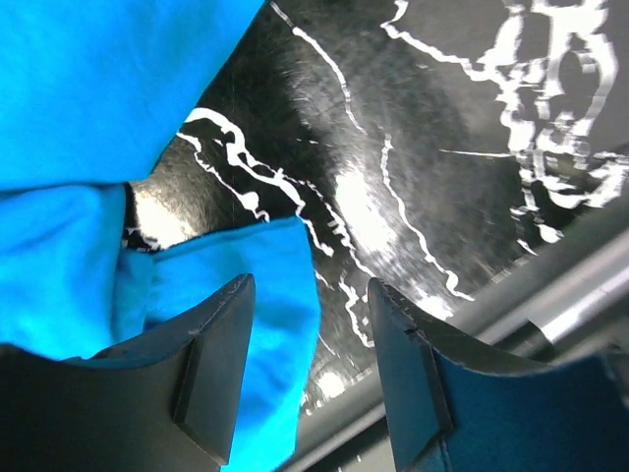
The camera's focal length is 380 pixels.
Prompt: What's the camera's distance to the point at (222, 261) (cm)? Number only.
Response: 15.2

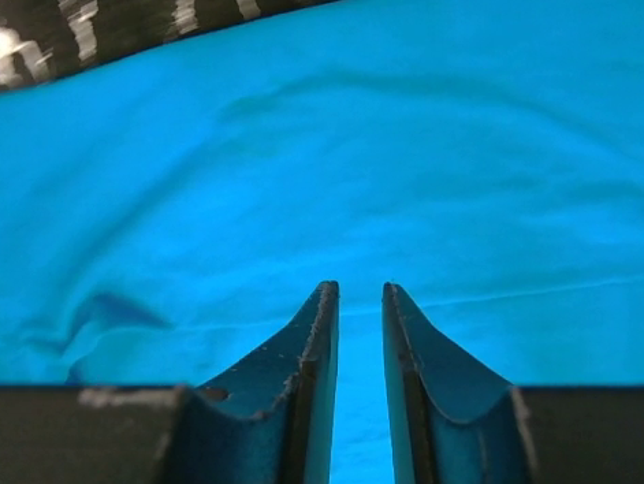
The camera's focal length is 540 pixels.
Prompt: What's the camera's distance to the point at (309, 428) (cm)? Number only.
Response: 7.3

